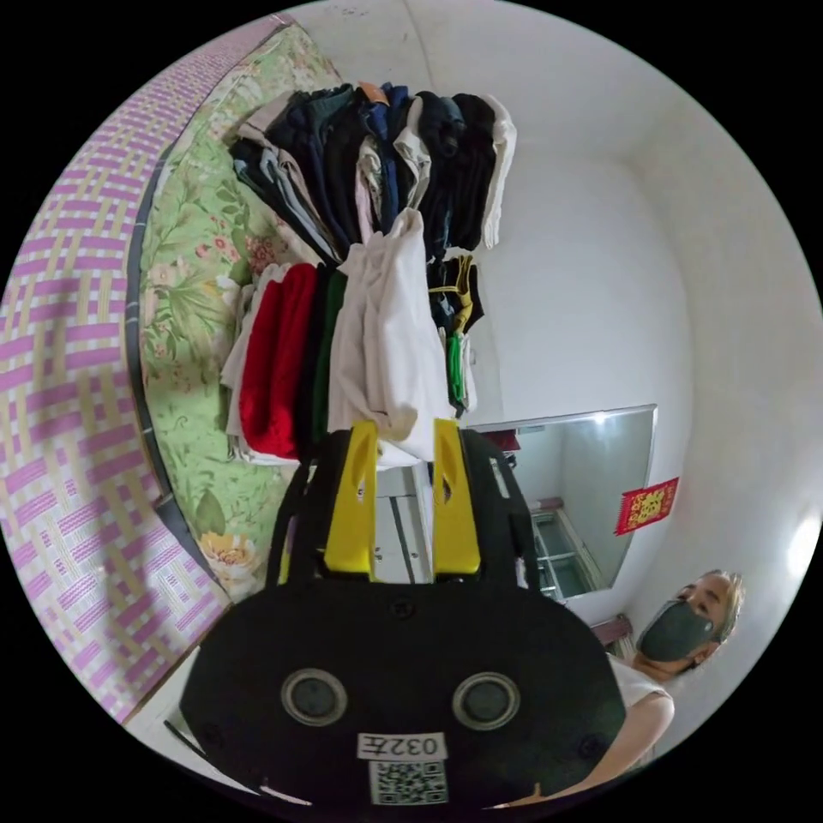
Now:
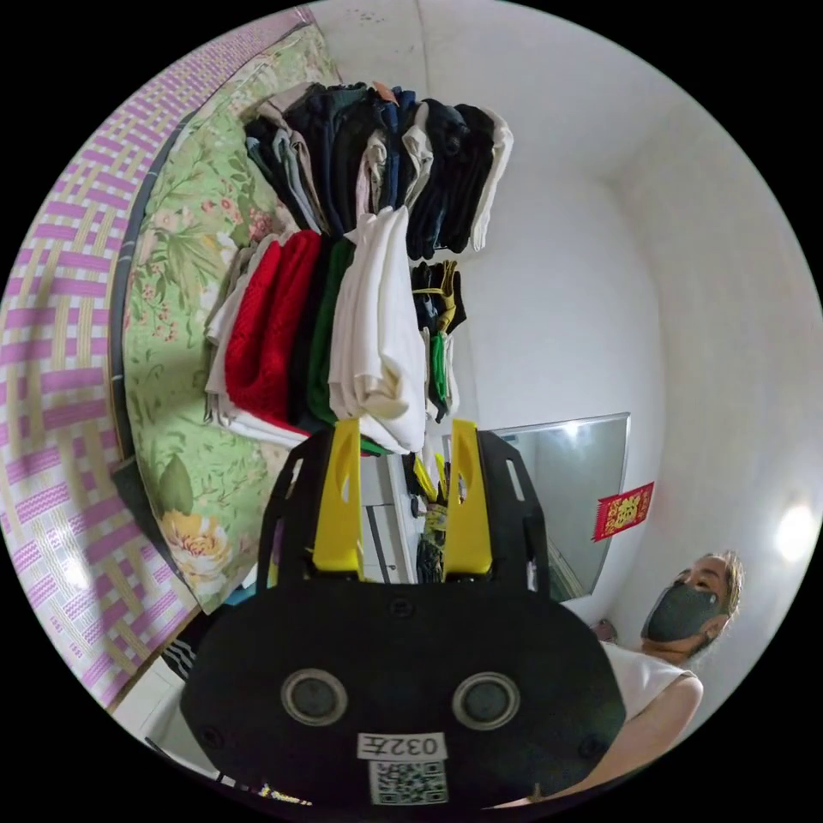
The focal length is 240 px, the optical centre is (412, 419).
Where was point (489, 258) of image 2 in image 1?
[506, 248]
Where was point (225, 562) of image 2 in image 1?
[254, 567]
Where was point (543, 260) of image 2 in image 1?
[564, 245]
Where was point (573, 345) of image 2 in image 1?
[599, 333]
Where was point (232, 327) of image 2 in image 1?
[242, 374]
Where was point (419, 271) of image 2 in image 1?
[434, 268]
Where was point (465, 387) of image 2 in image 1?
[487, 380]
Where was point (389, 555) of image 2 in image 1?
[412, 545]
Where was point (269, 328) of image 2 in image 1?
[274, 378]
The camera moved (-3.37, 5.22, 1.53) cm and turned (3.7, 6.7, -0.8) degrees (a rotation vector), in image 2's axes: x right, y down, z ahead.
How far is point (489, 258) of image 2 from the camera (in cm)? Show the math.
Match in image 1: (506, 248)
Lens distortion: too large to triangulate
Depth by eye ≈ 144.0 cm
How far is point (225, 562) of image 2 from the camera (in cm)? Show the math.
Match in image 1: (254, 567)
Lens distortion: too large to triangulate
Depth by eye ≈ 19.4 cm
